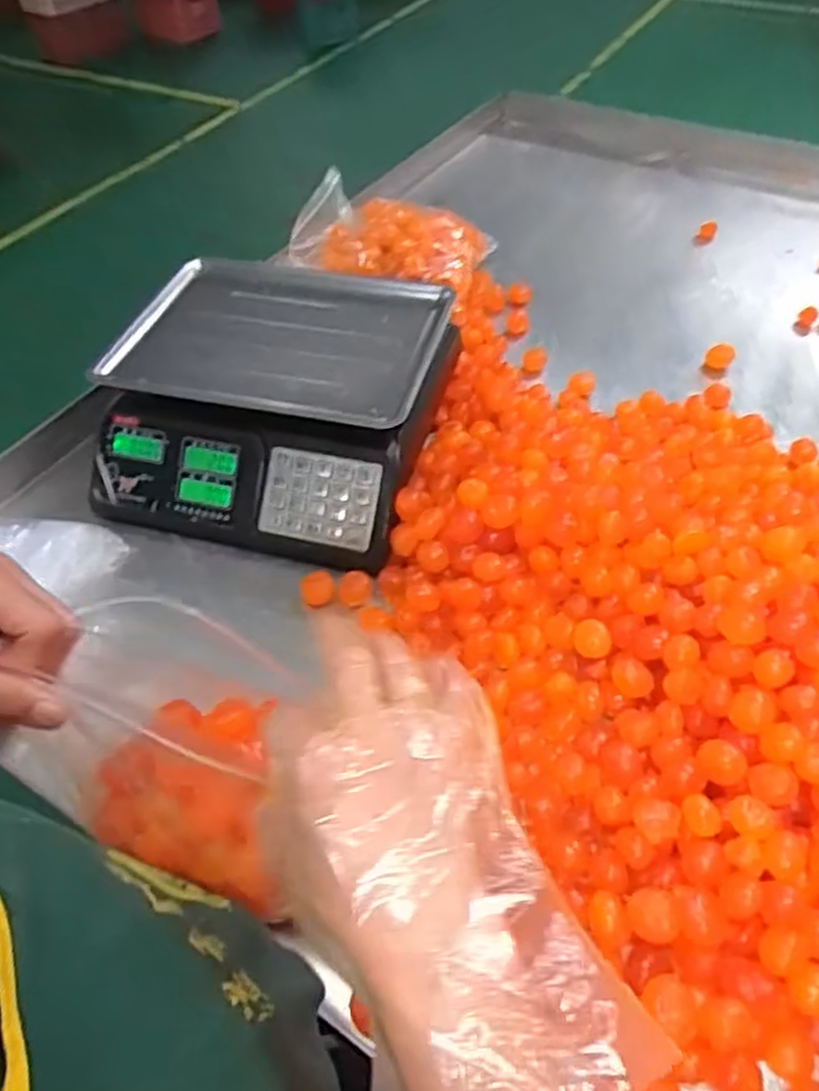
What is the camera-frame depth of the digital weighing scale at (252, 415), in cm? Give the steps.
Edges: (90, 373), (450, 373)
Actual size parallel to the image plane ≈ 39.1 cm
Apparent size = 450 - 90 = 360 px
Focal length ≈ 730 px
Distance = focal length · actual size / apparent size = 730 · 39.1 / 360 = 79.3 cm
